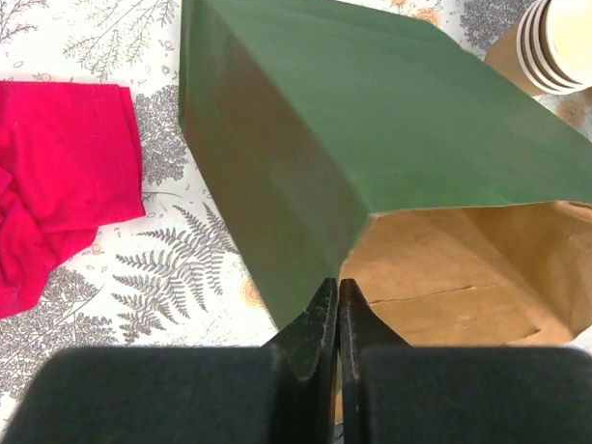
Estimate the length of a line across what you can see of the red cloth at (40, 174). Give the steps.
Real size ≈ 18.7 cm
Opposite edges: (40, 83), (40, 294)
Apparent size = 294 − 83 = 211 px
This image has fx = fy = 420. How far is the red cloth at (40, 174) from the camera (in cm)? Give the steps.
Depth = focal length × real size / apparent size = 420 × 18.7 / 211 = 37.2 cm
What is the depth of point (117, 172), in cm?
38.0
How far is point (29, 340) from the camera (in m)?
0.386
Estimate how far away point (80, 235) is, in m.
0.381
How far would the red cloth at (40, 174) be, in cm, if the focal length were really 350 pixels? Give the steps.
Depth = focal length × real size / apparent size = 350 × 18.7 / 211 = 31.0 cm
